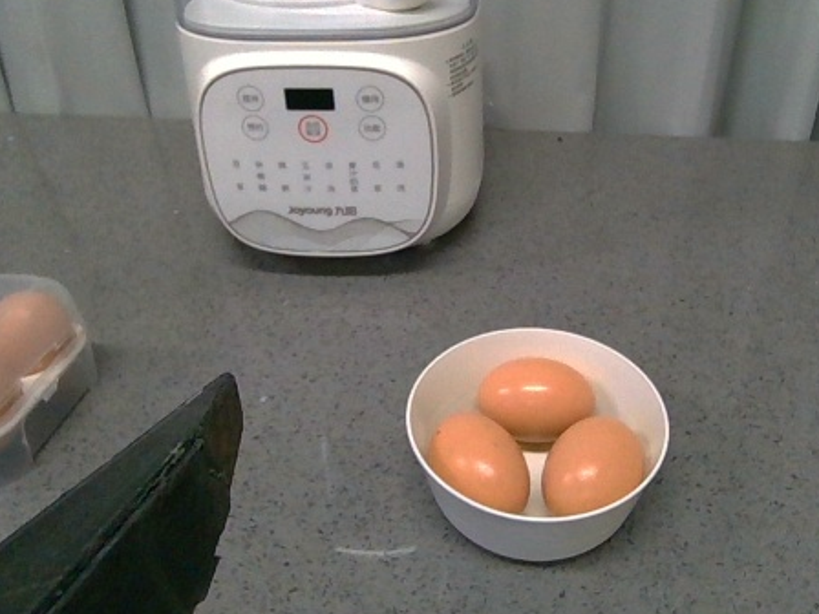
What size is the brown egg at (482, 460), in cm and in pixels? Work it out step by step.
Physical size ≈ 4.8 cm
Edges: (437, 432), (528, 489)
Size in pixels = √((528 - 437)² + (489 - 432)²) = 107 px
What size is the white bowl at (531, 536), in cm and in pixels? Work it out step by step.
Physical size ≈ 11.7 cm
Edges: (430, 364), (632, 509)
Size in pixels = √((632 - 430)² + (509 - 364)²) = 249 px
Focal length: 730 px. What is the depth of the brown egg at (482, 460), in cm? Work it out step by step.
Distance from the camera = focal length × physical size / size in pixels = 730 × 4.8 / 107 = 32.7 cm
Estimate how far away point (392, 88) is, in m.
0.433
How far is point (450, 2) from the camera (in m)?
0.451
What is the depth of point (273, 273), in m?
0.517
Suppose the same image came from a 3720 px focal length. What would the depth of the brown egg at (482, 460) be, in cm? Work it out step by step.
Distance from the camera = focal length × physical size / size in pixels = 3720 × 4.8 / 107 = 166.9 cm
